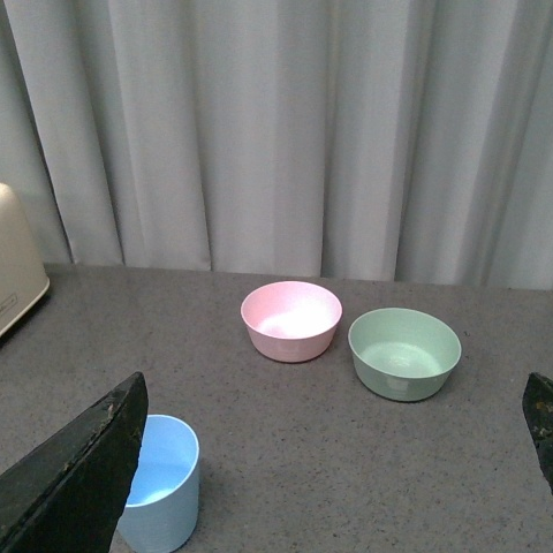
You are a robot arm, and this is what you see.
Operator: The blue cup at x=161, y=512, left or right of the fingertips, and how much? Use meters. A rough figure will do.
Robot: left by 0.09 meters
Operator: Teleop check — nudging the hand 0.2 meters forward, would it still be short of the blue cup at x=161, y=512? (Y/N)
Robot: N
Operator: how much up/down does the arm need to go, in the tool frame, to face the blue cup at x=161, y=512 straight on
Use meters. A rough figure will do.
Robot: down by 0.21 meters
